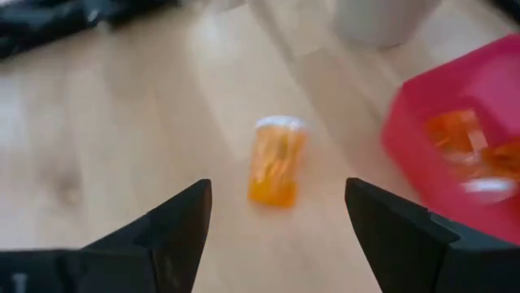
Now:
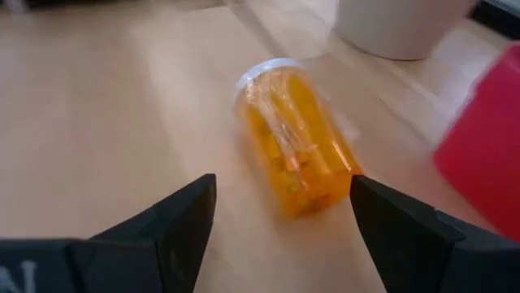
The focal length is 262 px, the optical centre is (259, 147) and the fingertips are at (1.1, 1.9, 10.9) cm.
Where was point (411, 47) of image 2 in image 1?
[391, 36]
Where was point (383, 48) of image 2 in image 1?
[369, 38]
